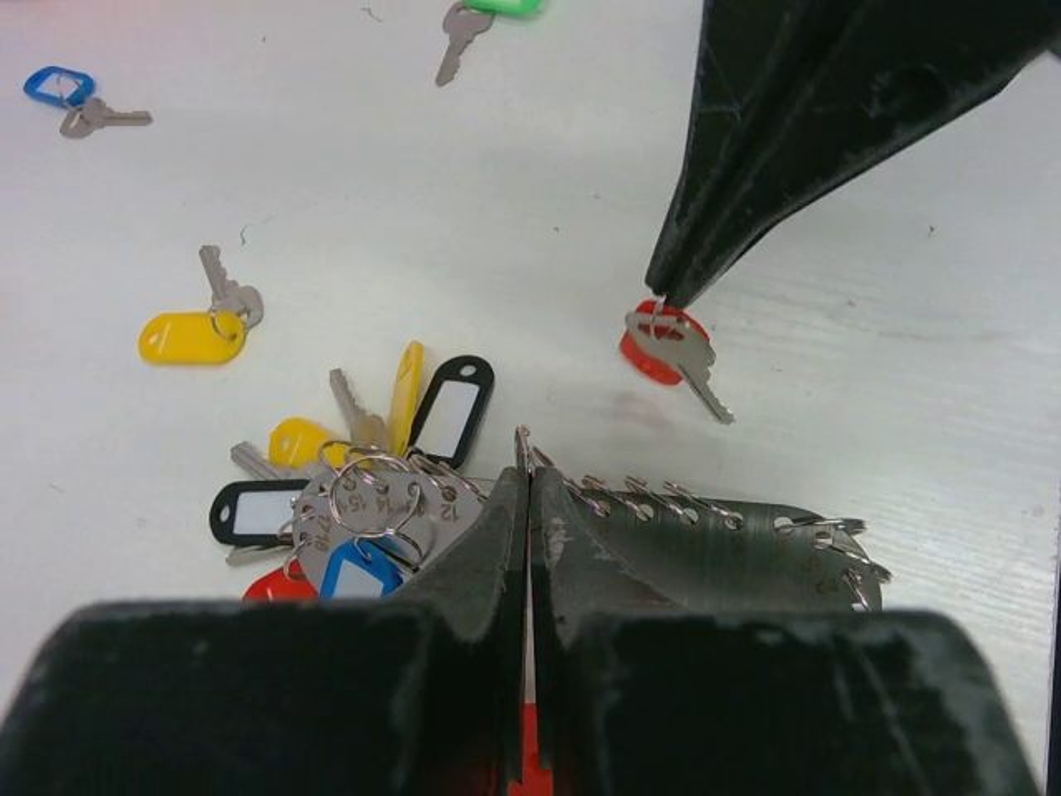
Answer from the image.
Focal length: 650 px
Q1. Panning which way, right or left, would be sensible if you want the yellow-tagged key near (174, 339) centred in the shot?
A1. left

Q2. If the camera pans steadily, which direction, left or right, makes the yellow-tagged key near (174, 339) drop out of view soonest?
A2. right

